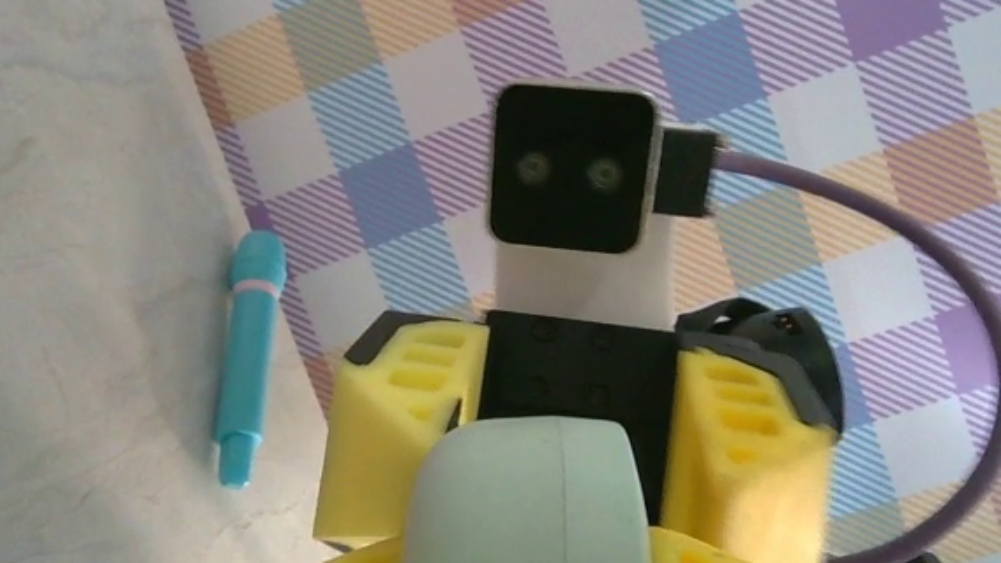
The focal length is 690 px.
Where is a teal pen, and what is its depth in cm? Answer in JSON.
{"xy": [259, 275], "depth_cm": 57.7}
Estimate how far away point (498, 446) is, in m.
0.07
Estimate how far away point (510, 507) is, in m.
0.07
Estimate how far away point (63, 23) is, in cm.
49.1
